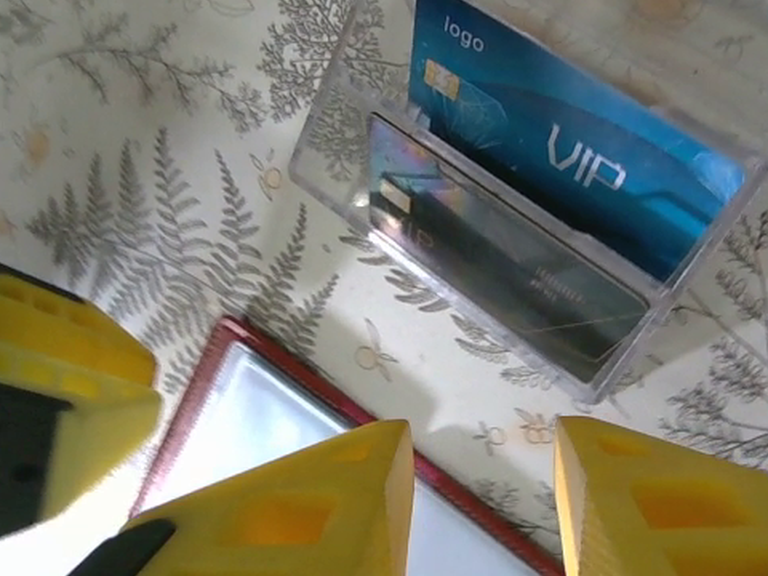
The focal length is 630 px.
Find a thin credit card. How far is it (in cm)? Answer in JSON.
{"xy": [556, 132], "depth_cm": 14.8}
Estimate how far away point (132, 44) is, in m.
0.251
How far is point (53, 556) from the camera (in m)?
0.278
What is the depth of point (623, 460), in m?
0.075
